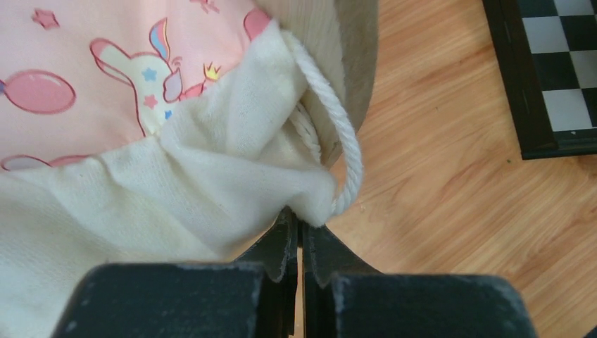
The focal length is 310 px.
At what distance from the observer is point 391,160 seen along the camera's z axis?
27.2 centimetres

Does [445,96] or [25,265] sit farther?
[445,96]

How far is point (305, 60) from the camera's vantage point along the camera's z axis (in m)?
0.097

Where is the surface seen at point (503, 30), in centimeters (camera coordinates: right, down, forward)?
(19.3, -13.7, 29.1)

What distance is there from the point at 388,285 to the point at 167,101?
0.113m

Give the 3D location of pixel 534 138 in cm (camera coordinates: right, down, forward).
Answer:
(20.4, -3.0, 26.6)

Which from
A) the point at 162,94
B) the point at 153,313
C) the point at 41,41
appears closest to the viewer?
the point at 153,313

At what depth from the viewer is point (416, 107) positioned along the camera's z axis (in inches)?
11.20

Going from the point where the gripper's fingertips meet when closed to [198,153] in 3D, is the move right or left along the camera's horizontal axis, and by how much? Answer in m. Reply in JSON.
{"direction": "left", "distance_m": 0.036}

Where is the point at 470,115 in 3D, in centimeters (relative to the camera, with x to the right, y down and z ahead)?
(15.8, -5.3, 28.7)

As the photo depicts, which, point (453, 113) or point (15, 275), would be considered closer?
point (15, 275)

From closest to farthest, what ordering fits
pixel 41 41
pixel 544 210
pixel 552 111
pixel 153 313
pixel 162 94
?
pixel 153 313 → pixel 41 41 → pixel 162 94 → pixel 552 111 → pixel 544 210

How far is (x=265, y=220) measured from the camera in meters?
0.115

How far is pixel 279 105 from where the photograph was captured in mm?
107

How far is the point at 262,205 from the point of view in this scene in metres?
0.111

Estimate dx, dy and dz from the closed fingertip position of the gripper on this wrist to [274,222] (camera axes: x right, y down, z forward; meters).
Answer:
(-0.010, 0.001, -0.036)

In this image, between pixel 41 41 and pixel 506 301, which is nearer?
pixel 506 301

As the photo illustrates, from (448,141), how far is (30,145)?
28.8cm

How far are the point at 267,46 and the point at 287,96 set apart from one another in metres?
0.018

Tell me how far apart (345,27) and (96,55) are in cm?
8.9

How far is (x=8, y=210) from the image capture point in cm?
10.5

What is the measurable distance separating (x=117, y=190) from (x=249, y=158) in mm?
50

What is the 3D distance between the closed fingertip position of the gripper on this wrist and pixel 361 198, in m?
0.124

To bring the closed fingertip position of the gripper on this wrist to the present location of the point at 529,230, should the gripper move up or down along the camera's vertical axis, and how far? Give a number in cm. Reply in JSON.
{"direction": "down", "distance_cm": 3.5}

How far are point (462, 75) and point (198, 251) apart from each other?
0.957ft

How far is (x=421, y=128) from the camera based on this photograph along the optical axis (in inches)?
11.04

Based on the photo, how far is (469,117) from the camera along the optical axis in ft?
0.940
